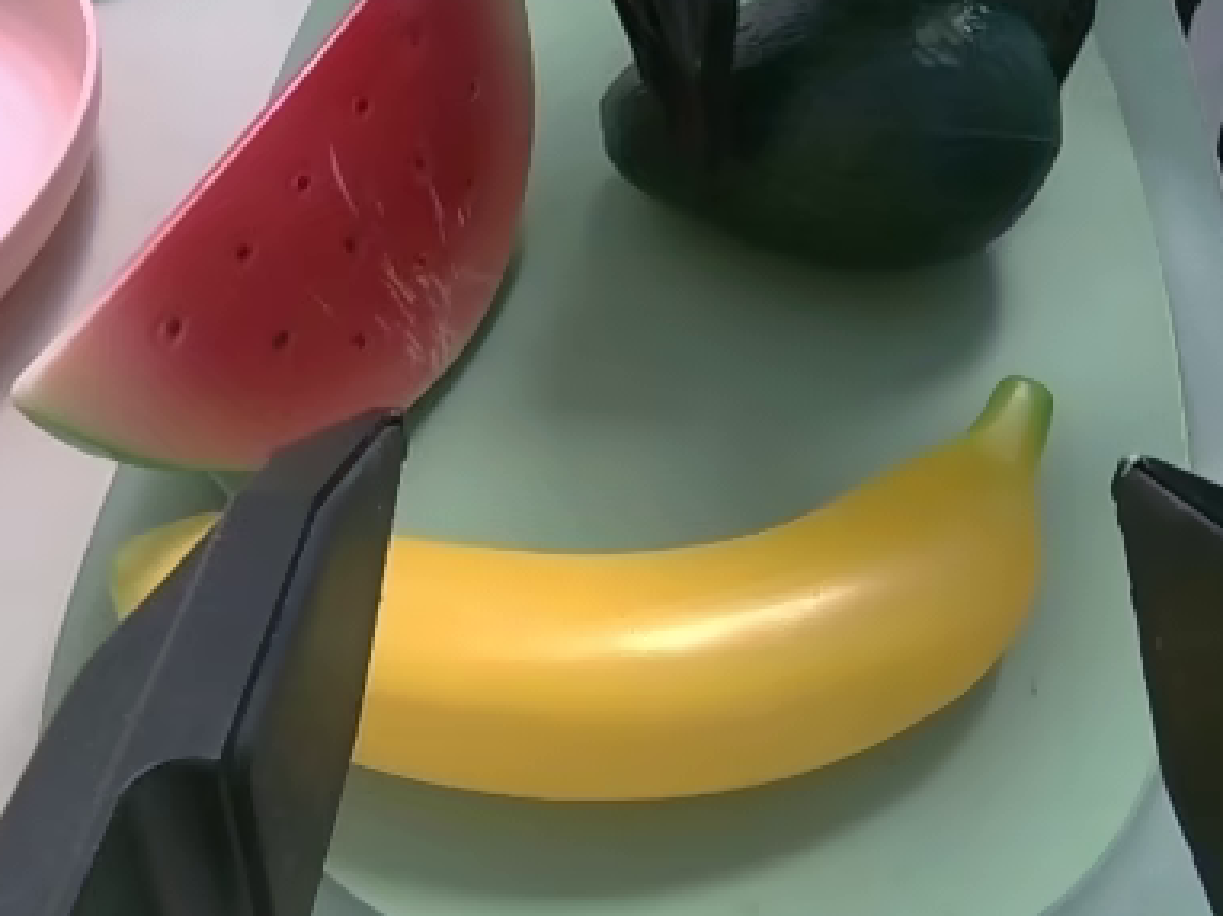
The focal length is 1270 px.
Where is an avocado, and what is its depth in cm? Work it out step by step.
Location: (894, 142)
Edge pixels: (603, 120), (1058, 120)
Apparent size = 1058 - 603 = 455 px
Real size ≈ 9.1 cm
Depth = focal length * real size / apparent size = 1270 * 9.1 / 455 = 25.4 cm
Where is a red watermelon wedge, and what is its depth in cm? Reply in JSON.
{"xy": [318, 280], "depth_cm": 20.9}
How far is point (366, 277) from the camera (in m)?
0.219
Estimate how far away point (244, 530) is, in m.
0.098
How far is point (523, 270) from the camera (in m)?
0.269
